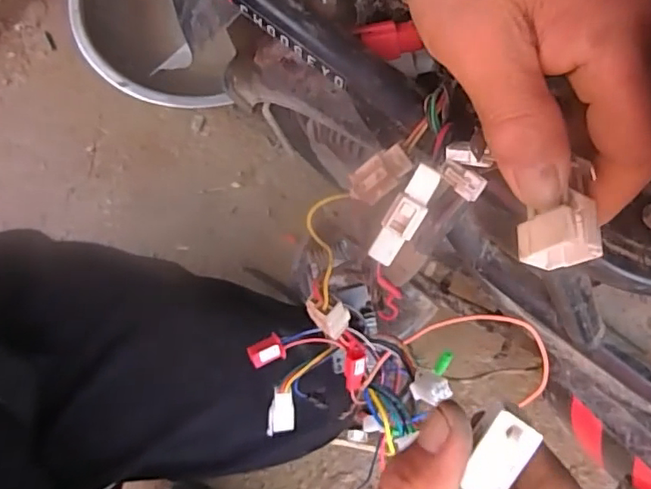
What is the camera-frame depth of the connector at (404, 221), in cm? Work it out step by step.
Opposite edges: (432, 167), (377, 263)
Physical span across the view ≈ 4.3 cm
Span in pixels = sqrt((432 - 377)^2 + (263 - 167)^2) = 111 px
Focal length ≈ 550 px
Distance from the camera = focal length * physical span / span in pixels = 550 * 4.3 / 111 = 21.3 cm
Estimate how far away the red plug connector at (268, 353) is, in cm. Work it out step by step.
Opposite edges: (250, 361), (283, 343)
Physical span across the view ≈ 2.4 cm
Span in pixels = sqrt((283 - 250)^2 + (361 - 343)^2) = 38 px
Distance from the camera = focal length * physical span / span in pixels = 550 * 2.4 / 38 = 34.7 cm
